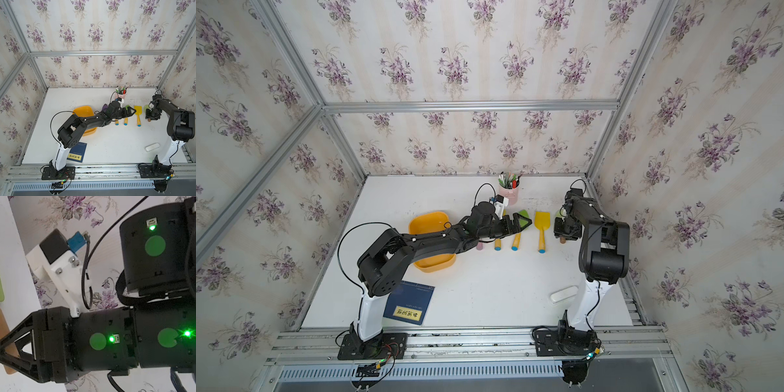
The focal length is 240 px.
Note to self: check how much farther point [151, 381] is from the camera than point [163, 303].
[A] 31.1cm [B] 49.6cm [C] 19.4cm
[A] 31.1cm
Estimate the distance between the camera and point [175, 376].
[A] 31.8cm [B] 45.6cm [C] 22.2cm [D] 15.5cm
[C] 22.2cm
closer to camera: point [35, 221] or point [174, 228]?
[A] point [174, 228] [B] point [35, 221]
[A] point [174, 228]
I want to know how far point [122, 335] is from the camera.
[A] 22.7cm [B] 44.3cm
[A] 22.7cm
What's the camera's distance to point [128, 347]?
[A] 22.5cm [B] 38.0cm
[A] 22.5cm
